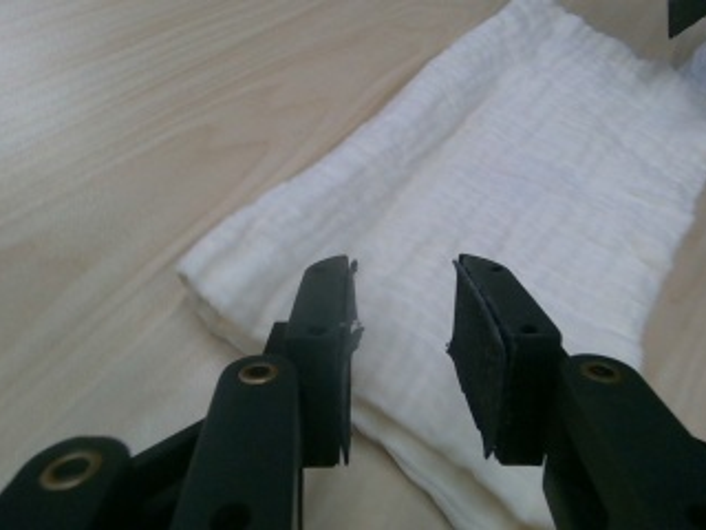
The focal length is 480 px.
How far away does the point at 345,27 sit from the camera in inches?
9.95

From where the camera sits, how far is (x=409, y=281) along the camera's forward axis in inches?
6.34

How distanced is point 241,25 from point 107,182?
0.115 meters

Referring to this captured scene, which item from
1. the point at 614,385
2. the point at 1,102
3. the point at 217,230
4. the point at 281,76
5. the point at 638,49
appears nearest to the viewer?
the point at 614,385

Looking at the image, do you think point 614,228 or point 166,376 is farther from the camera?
point 614,228

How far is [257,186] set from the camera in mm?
182

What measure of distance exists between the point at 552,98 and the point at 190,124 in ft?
0.568

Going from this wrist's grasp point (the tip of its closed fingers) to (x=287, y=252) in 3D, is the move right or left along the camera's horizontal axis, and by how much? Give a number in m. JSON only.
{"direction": "left", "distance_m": 0.031}

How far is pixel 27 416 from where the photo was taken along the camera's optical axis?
0.126 metres

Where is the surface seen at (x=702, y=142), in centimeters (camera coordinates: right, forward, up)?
(18.5, 25.0, 6.5)

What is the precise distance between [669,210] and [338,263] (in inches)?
7.15

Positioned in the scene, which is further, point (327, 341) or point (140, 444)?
point (140, 444)

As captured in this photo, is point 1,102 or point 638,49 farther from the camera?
point 638,49

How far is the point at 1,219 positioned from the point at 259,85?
0.114 m

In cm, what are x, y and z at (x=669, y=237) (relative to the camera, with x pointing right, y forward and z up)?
(13.5, 20.2, 1.2)

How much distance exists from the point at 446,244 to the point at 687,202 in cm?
13.0

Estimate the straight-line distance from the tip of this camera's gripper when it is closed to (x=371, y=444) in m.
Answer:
0.052

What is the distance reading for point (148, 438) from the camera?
0.129 m

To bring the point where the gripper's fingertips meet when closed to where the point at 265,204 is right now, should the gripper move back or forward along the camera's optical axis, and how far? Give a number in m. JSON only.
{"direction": "forward", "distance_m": 0.048}

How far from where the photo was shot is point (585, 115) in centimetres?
23.5

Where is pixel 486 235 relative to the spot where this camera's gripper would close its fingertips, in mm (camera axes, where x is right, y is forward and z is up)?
(40, 68, 19)

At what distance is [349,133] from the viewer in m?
0.208

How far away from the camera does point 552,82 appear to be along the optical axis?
0.803ft

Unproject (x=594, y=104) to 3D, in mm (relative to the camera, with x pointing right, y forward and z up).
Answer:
(124, 243, 82)

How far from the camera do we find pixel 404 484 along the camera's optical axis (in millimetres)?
136

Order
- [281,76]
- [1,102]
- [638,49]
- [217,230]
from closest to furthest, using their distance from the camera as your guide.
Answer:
[217,230] → [1,102] → [281,76] → [638,49]
